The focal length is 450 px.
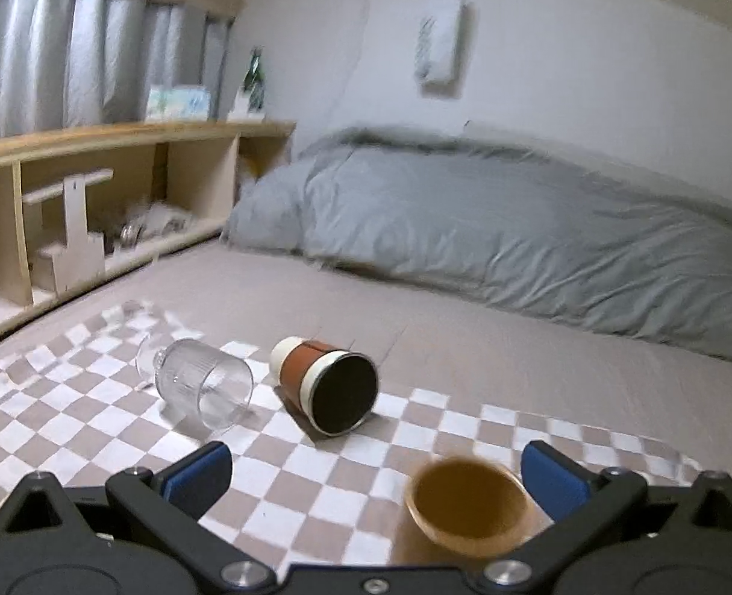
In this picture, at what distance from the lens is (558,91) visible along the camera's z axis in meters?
1.173

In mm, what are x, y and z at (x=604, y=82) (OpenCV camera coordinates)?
(716, -672, 1119)

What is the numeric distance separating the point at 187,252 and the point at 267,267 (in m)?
0.215

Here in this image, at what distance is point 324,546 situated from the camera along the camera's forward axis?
0.964 ft

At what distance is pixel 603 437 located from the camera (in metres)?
0.441

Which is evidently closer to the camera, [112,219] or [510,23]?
[112,219]

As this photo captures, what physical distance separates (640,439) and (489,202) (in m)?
0.748

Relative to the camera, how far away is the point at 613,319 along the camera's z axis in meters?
0.933

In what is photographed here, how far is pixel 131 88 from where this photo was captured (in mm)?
1087

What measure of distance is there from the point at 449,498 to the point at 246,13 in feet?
5.487

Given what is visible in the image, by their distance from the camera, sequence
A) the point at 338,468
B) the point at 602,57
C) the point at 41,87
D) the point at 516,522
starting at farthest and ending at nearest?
the point at 602,57 → the point at 41,87 → the point at 338,468 → the point at 516,522

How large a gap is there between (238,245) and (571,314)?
0.822 meters

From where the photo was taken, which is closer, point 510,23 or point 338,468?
point 338,468

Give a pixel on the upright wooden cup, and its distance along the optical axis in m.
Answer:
[466, 505], 0.234 m

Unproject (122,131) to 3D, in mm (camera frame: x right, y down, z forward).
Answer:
(-470, -330, 736)

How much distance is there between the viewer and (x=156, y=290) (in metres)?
0.805

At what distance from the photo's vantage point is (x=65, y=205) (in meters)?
0.645

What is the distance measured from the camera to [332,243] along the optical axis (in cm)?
105.5
